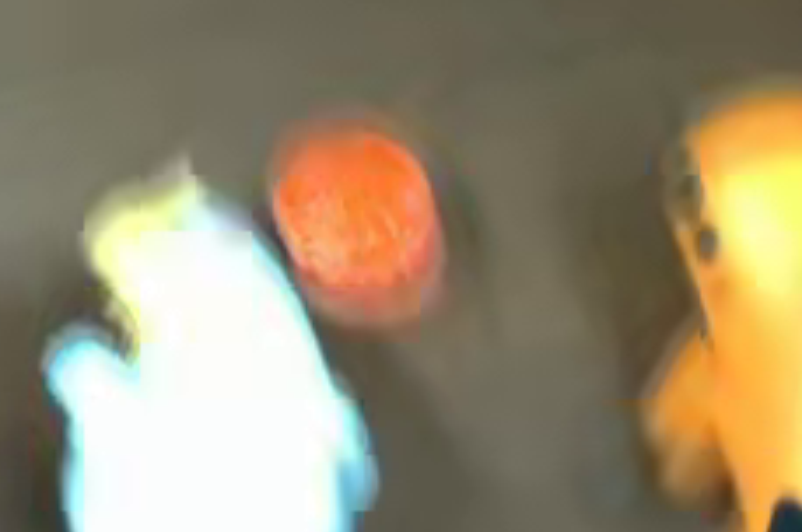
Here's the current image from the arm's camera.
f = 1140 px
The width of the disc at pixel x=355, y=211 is 0.051 meters.
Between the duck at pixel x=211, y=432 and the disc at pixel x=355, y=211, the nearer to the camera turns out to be the duck.
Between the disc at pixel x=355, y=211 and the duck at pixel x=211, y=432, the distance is 0.093 meters.
